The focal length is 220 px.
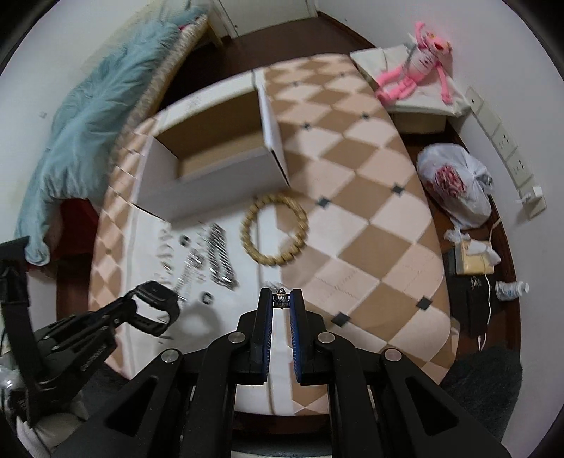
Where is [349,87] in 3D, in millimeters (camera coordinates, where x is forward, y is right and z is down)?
(271, 109, -242)

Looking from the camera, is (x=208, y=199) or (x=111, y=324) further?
(x=208, y=199)

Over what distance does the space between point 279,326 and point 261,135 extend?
0.800ft

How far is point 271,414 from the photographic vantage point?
0.576 ft

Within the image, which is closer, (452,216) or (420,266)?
(420,266)

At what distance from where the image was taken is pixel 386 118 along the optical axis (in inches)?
9.31

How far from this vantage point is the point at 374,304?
0.183 meters

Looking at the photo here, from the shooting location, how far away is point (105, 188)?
1.352 ft

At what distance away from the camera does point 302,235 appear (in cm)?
22.1

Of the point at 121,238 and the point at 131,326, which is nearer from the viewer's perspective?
the point at 131,326

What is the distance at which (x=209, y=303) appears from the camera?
229mm

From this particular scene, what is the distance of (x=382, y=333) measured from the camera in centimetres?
17.2

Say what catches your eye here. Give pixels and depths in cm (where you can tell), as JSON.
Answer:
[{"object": "thin chain", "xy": [280, 298]}, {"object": "cloth-covered table", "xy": [369, 218], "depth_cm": 20.8}, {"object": "pink plush toy", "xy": [420, 66]}, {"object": "plastic bag", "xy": [454, 183], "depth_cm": 42.7}]

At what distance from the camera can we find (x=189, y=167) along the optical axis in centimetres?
30.0

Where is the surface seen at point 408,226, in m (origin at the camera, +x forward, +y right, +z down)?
(0.193, 0.129, -0.013)

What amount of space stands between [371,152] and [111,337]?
0.319 metres

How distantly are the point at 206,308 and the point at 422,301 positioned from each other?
0.749 ft

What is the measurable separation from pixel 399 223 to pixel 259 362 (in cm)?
19.1
